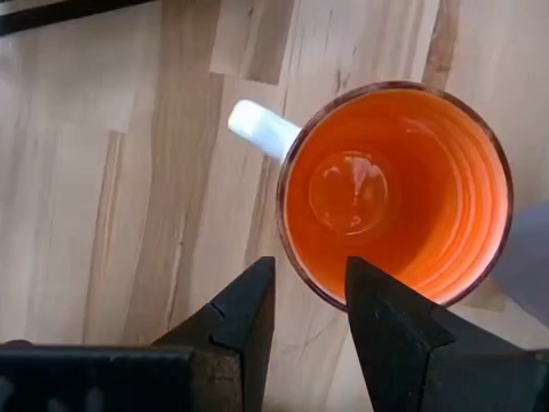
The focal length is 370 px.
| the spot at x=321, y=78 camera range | 23.2 centimeters |
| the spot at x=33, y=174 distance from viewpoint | 24.2 centimeters |
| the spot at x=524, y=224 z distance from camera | 21.4 centimeters |
